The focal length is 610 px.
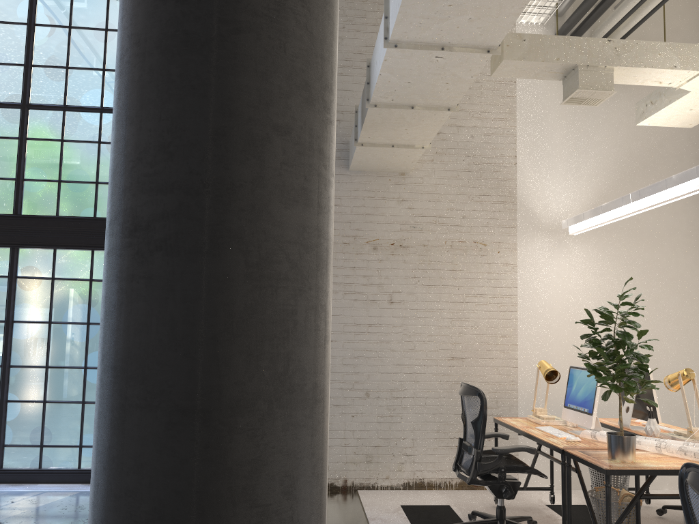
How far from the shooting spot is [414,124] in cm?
450

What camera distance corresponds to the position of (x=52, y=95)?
19.7 ft

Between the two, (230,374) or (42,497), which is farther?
(42,497)

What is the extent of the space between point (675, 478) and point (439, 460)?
2.32 metres

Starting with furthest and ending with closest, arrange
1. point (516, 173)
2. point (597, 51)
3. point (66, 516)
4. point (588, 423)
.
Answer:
point (516, 173)
point (66, 516)
point (588, 423)
point (597, 51)

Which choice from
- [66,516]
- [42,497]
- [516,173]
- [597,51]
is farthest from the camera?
[516,173]

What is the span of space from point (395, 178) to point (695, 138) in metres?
3.14

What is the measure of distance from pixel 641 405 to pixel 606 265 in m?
1.73

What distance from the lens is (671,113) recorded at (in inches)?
175

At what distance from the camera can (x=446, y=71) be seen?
3.57 meters

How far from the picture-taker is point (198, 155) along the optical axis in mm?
1210

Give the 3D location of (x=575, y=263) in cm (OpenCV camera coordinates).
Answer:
(223, -8, 596)

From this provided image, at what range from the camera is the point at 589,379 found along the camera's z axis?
4.36 metres

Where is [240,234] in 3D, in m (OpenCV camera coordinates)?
(-0.22, -0.07, 1.21)

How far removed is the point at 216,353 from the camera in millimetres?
1177

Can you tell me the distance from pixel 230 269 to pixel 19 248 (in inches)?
217

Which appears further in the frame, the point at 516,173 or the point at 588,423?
the point at 516,173

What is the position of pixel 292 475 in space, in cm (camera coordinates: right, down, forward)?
(-12, 42, 124)

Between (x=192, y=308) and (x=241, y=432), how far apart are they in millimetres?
259

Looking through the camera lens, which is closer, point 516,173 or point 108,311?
point 108,311

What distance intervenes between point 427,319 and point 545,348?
3.87 feet

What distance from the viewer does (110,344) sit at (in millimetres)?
1245

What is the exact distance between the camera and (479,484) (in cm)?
412
